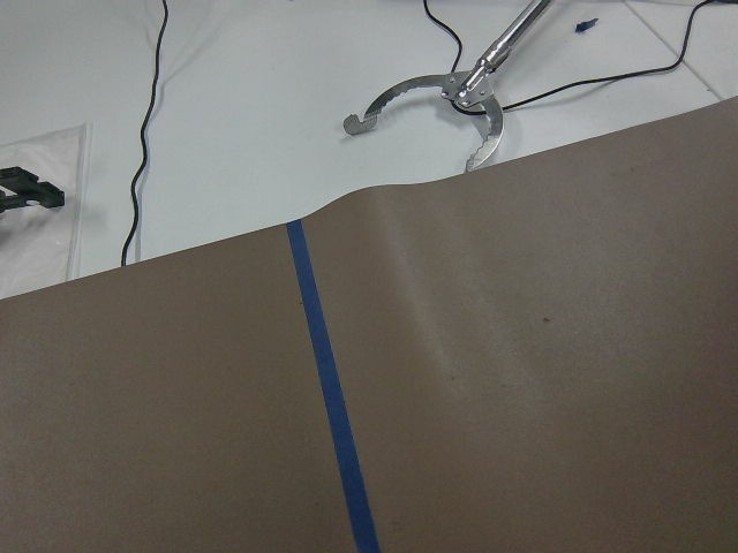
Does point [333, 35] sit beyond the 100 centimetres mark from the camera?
No
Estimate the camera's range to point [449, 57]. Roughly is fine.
59 centimetres
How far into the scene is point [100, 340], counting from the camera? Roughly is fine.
32 centimetres
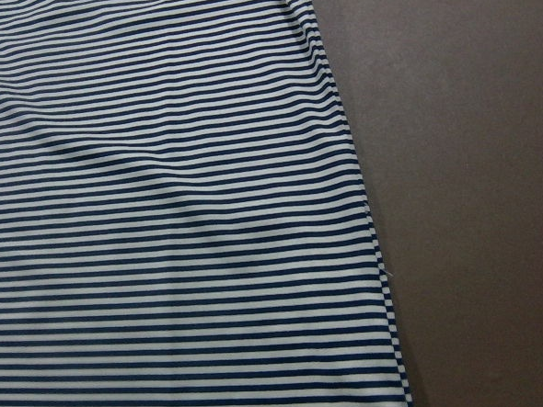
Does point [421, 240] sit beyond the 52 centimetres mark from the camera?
No
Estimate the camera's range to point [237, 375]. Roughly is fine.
22 centimetres
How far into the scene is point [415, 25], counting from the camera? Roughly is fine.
26 centimetres
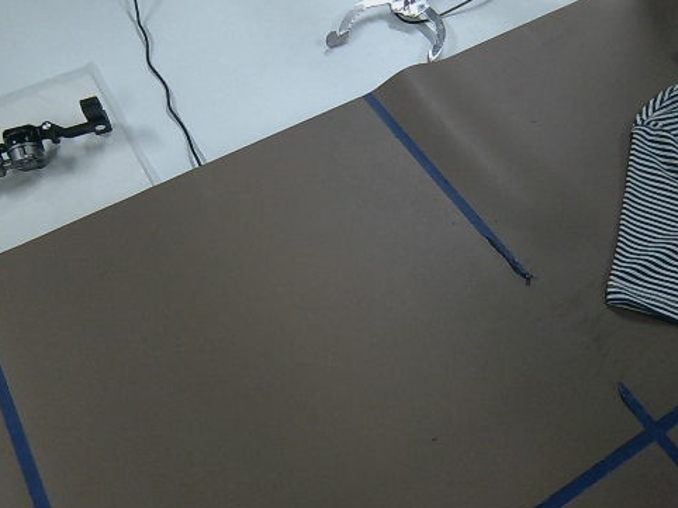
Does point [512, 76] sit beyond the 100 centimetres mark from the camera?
No
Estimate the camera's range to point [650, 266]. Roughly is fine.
55 centimetres
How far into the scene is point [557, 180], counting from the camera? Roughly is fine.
60 centimetres
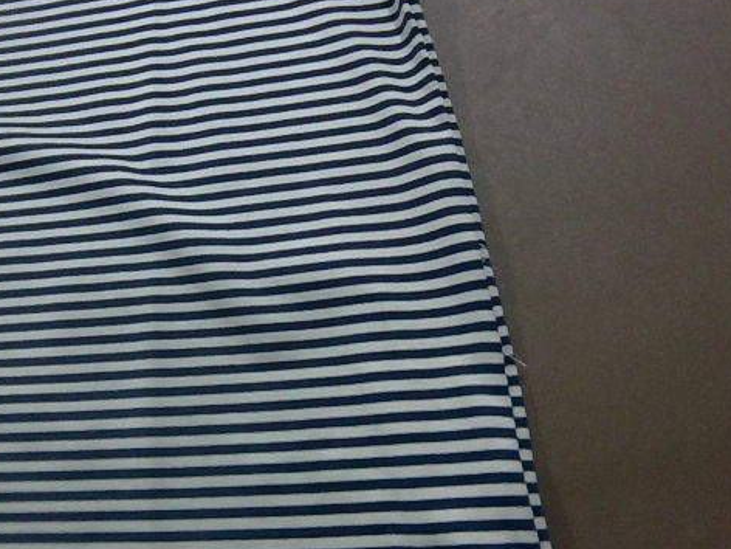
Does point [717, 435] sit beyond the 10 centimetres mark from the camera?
Yes
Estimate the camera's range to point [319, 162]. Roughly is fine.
25 centimetres
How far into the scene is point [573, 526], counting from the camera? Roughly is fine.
21 centimetres
